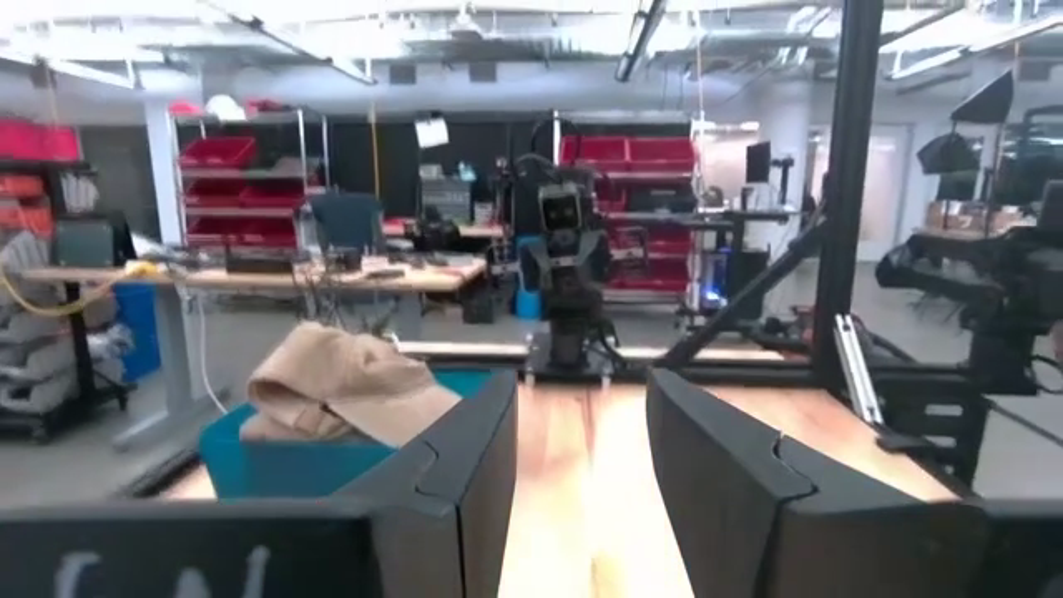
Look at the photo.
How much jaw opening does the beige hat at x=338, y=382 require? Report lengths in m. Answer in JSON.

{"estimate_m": 0.084}

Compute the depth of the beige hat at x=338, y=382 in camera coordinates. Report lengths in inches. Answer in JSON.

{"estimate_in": 18.2}

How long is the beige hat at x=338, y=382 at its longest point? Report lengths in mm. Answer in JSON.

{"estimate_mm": 172}

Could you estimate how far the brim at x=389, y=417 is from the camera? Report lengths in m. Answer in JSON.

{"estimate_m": 0.474}

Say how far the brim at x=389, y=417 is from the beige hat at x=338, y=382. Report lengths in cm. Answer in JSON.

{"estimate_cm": 5.4}

